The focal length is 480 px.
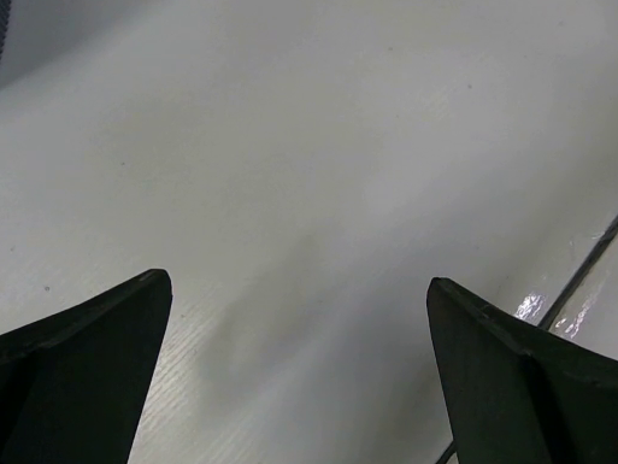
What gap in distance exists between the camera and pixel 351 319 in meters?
0.28

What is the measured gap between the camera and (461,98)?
0.33 metres

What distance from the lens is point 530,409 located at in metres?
0.08

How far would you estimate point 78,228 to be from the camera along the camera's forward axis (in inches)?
10.86

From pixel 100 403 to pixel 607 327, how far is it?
0.30 meters

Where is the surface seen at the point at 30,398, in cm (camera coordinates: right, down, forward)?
(-4.6, 2.7, 7.8)

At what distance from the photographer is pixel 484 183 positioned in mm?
314

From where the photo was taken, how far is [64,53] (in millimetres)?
301

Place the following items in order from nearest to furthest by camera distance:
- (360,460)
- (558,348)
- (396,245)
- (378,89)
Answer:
(558,348) < (360,460) < (396,245) < (378,89)

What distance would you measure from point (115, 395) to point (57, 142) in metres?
0.23

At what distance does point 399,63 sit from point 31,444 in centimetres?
31.3

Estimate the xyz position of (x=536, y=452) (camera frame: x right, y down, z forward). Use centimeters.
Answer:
(3.7, 3.6, 7.6)

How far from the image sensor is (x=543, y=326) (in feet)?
0.96

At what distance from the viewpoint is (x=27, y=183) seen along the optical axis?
0.914ft

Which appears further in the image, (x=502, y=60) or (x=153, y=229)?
(x=502, y=60)

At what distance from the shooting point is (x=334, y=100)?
0.32 m

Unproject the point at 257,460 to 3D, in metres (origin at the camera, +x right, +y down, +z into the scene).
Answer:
(-0.028, 0.125, 0.257)

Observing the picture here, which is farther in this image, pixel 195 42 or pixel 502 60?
pixel 502 60

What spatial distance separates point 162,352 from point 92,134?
5.48 inches

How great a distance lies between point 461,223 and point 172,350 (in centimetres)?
19.3

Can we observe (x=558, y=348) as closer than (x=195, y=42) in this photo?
Yes

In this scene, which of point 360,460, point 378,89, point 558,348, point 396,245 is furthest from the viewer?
point 378,89

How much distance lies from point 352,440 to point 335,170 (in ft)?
0.53
